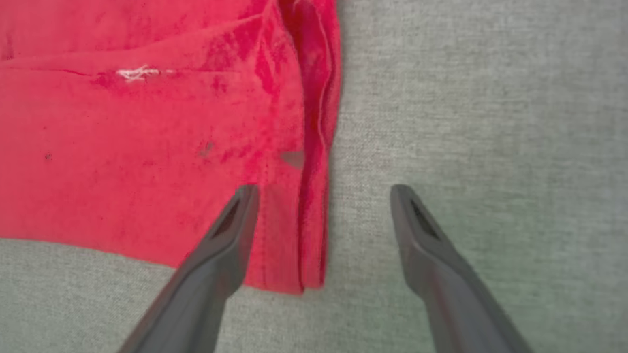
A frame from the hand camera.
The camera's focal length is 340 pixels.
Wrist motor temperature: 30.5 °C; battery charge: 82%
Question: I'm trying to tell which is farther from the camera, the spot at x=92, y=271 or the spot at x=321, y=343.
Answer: The spot at x=92, y=271

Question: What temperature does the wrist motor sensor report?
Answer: The wrist motor temperature is 30.5 °C.

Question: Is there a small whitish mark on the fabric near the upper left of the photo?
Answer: Yes, a small whitish mark shows on the fabric there.

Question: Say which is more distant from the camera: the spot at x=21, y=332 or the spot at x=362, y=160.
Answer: The spot at x=21, y=332

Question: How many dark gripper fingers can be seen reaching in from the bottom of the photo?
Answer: Two fingers

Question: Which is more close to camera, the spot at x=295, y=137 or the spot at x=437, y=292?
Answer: The spot at x=437, y=292

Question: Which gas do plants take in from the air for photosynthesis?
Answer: Carbon dioxide

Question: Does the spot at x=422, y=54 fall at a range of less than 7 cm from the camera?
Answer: No

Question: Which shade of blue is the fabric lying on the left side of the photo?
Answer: The fabric isn't blue at all; it is bright red.

